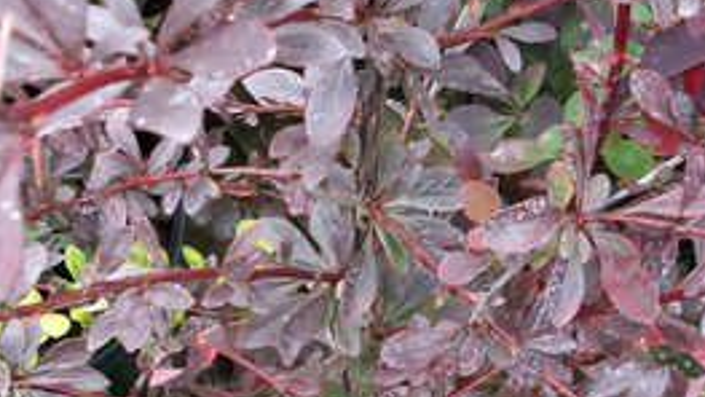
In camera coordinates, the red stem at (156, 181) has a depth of 414 millimetres.
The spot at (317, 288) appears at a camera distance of 396 millimetres.
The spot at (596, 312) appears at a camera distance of 387 millimetres.
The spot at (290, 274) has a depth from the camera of 400 millimetres.
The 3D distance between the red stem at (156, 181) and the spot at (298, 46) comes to 105 millimetres.
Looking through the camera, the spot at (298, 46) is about 321 millimetres away.
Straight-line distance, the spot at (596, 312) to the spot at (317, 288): 59 millimetres.
